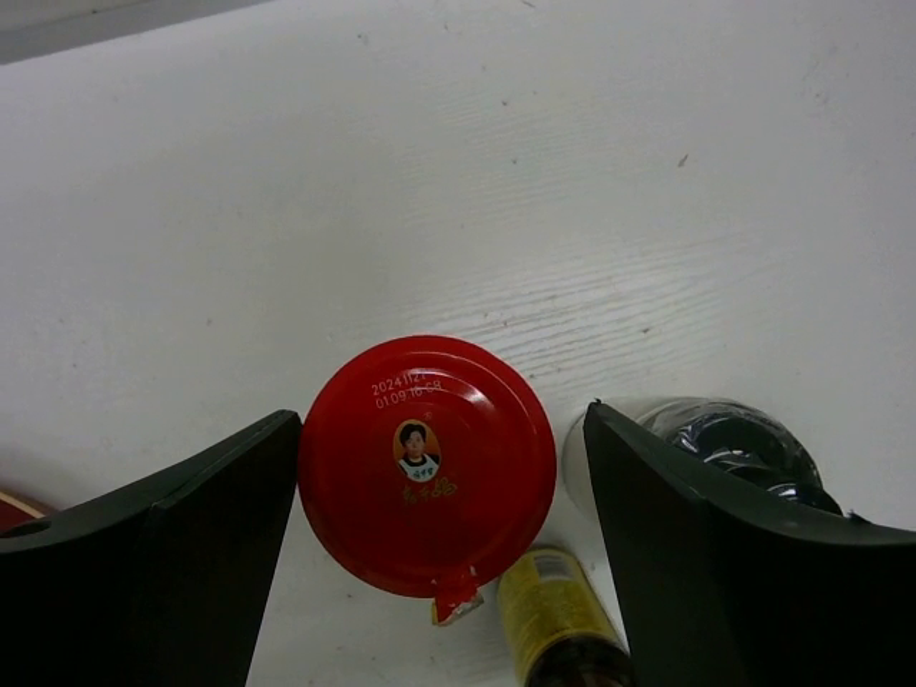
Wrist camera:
From the image, the width of the red-lidded jar near 427,457 is estimated at 6.6 cm.
From the lens, the red-lidded jar near 427,457 is about 14.1 cm away.
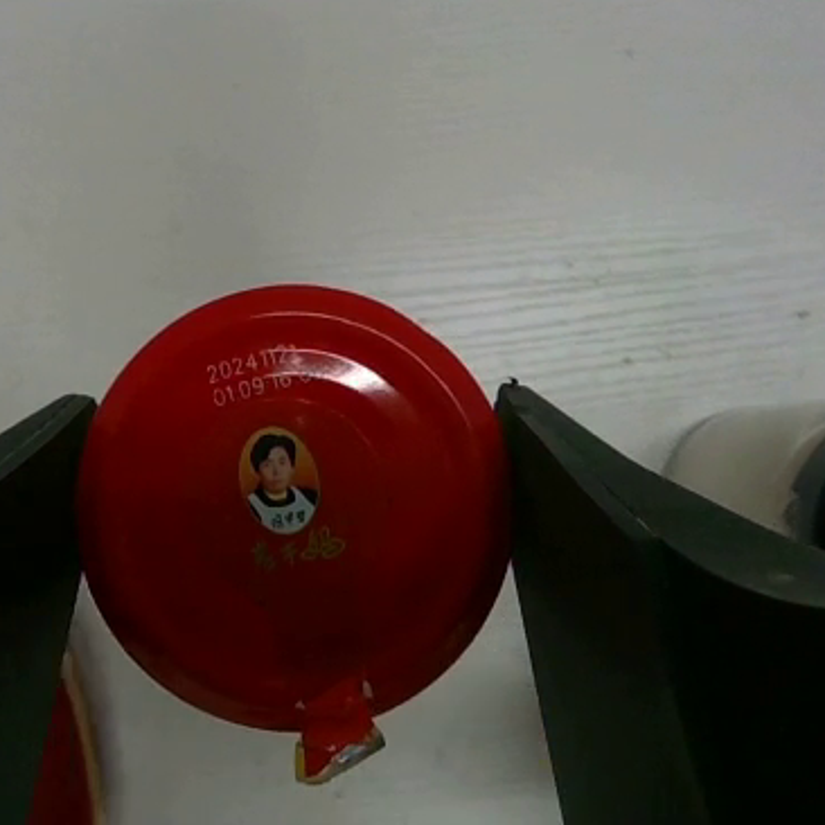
From the lens, the red-lidded jar is about 12.6 cm away.
